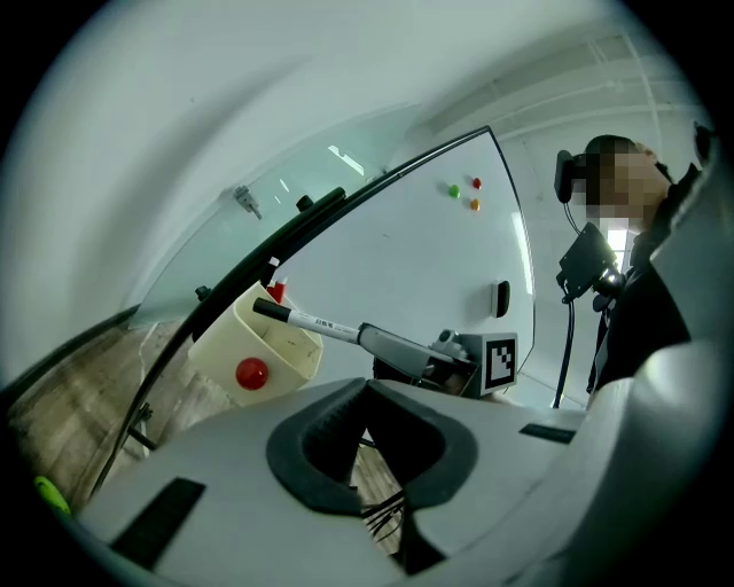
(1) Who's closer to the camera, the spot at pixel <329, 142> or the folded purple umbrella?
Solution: Not in this picture
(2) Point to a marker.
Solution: <311, 325>
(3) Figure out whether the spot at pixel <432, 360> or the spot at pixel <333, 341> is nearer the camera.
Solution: spot at pixel <432, 360>
